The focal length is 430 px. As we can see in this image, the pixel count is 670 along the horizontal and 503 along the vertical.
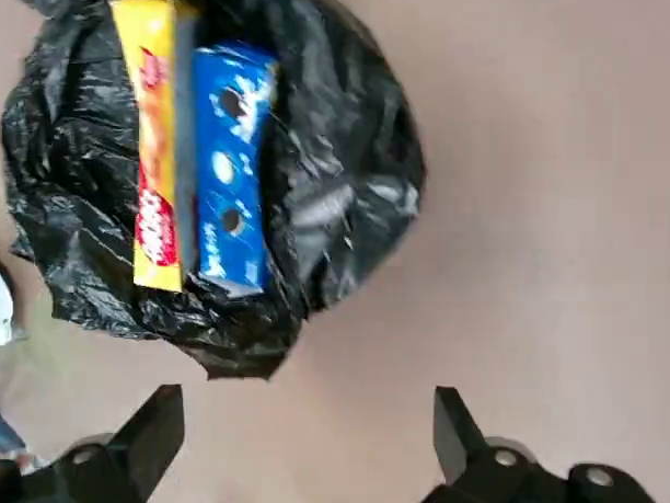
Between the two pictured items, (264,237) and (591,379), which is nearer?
(264,237)

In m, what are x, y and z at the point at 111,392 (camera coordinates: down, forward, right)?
(0.195, 0.578, -0.308)

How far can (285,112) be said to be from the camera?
267 millimetres

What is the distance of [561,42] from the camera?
268 mm

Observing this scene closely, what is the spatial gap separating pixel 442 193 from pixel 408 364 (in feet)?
0.604

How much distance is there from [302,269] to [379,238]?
0.081m

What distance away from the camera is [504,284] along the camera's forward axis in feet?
1.178

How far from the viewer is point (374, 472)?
521 mm

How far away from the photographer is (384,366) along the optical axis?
43.5cm

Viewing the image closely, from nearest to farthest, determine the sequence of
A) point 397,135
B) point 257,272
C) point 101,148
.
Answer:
1. point 397,135
2. point 257,272
3. point 101,148

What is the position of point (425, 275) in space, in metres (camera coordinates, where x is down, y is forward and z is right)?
(0.021, 0.373, 0.079)

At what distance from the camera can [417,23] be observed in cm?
28.2

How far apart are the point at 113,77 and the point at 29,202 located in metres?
0.140

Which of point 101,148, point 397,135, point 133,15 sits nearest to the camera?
point 133,15

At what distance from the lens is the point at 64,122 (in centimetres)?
37.5

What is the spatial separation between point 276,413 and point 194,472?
22.2 centimetres

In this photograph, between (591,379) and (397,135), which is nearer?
(397,135)

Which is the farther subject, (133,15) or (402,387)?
(402,387)

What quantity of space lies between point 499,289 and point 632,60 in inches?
7.33

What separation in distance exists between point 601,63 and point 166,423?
0.313 meters

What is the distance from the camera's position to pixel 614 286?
0.337 meters

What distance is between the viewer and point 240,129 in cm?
28.1

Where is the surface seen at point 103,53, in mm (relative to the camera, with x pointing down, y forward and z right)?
(-161, 342, -188)
